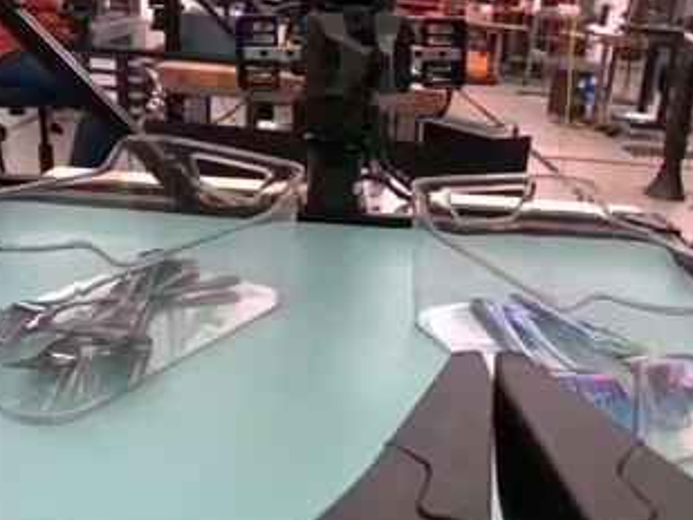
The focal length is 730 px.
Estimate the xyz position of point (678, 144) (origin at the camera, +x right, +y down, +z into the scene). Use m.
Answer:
(1.809, -0.630, 3.837)

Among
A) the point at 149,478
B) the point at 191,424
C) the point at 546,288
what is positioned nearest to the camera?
the point at 149,478

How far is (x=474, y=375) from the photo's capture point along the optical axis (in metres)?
0.094

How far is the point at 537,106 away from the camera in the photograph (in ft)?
15.196

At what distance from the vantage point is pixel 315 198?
77.6 cm

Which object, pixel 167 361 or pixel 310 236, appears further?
pixel 310 236

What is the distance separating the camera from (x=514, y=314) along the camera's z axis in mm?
573

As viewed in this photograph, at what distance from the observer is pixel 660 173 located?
392.5 cm

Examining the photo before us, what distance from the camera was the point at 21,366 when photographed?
45.7 cm

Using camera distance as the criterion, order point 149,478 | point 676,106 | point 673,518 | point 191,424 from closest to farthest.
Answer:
point 673,518
point 149,478
point 191,424
point 676,106

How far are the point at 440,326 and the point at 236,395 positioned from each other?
0.586 feet

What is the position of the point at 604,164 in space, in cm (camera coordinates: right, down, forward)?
(147.6, -54.5, 406.6)

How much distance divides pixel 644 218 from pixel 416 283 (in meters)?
0.342

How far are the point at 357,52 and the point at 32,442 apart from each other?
0.335 m

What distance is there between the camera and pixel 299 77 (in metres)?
0.589

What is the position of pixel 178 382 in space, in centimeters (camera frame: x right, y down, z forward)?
(-10.3, 7.6, 46.0)

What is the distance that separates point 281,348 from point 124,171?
0.379m

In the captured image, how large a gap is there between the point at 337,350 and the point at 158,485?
0.585ft

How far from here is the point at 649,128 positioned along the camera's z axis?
175.64 inches

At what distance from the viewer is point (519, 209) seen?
804 mm

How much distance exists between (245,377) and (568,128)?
4446 mm

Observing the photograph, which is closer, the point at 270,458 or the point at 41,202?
the point at 270,458

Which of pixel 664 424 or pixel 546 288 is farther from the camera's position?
pixel 546 288
